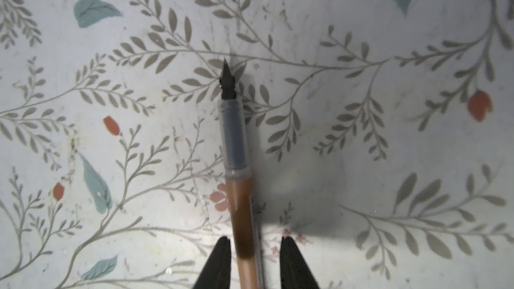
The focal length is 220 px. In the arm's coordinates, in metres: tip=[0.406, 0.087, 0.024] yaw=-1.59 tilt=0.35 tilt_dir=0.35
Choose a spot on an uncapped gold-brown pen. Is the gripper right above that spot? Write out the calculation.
Uncapped gold-brown pen: pixel (239, 204)
Spot straight below the gripper: (262, 236)
Offset right in the picture: about -0.009 m
Offset up in the picture: about 0.017 m
Picture right, in the arm's axes = (cos(yaw), sin(yaw)) = (cos(-1.59), sin(-1.59)) = (-0.019, -1.000)
Picture up, in the arm's axes = (-sin(yaw), cos(yaw)) = (1.000, -0.019)
Move = offset right * picture right + offset up * picture up = -0.009 * (-0.019, -1.000) + 0.017 * (1.000, -0.019) = (0.017, 0.009) m
Goal = tip + move = (0.406, 0.087) + (0.017, 0.009) = (0.423, 0.096) m
Length of the move = sqrt(0.017^2 + 0.009^2) = 0.019 m
Lined up (within 0.02 m)? 0.019 < 0.02, so yes
